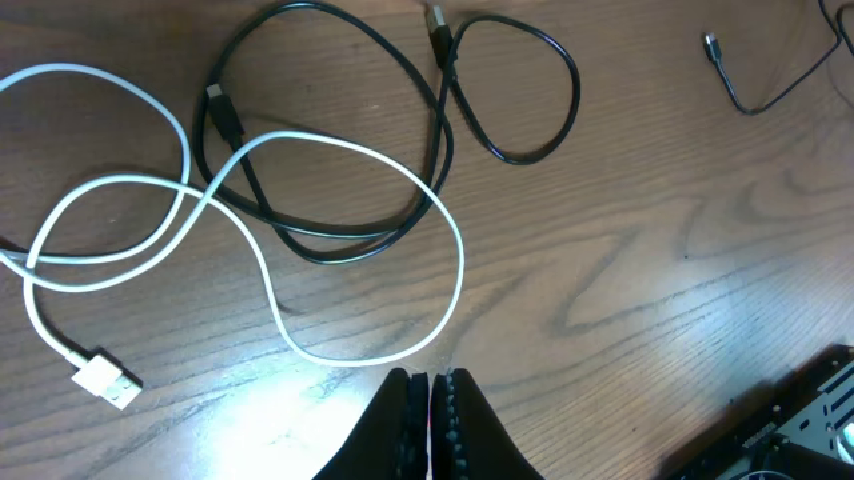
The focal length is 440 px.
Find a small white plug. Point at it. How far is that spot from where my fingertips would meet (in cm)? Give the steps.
Where the fingertips would meet: pixel (425, 394), depth ≈ 9.5 cm
Small white plug: pixel (99, 378), depth ≈ 19.8 cm
Forward = object depth - fingertip depth = 19.8 - 9.5 = 10.3 cm
Right of the fingertips ≈ -15.2 cm
Down from the fingertips ≈ 3.0 cm
Total distance = sqrt(forward^2 + right^2 + down^2) = sqrt(10.3^2 + (-15.2)^2 + 3.0^2) = 18.6 cm
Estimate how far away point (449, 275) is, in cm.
27.4
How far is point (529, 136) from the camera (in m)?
0.298
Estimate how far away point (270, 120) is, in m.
0.230
